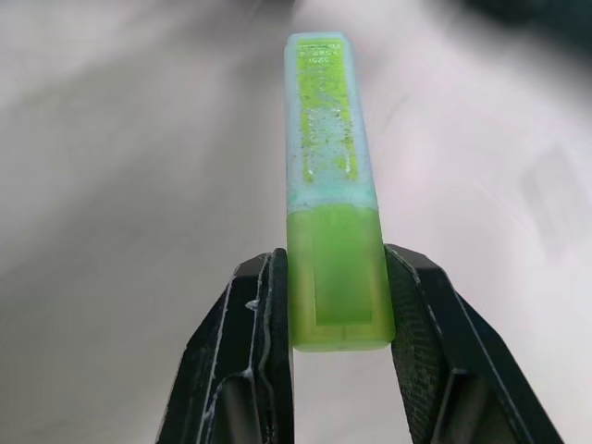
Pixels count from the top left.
### Ignore everything else; how wide is the highlighter, in centimetres? Return JSON.
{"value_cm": 2.3}

### For this image, determine the depth of the highlighter. Answer in centimetres. Return JSON.
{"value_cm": 9.4}

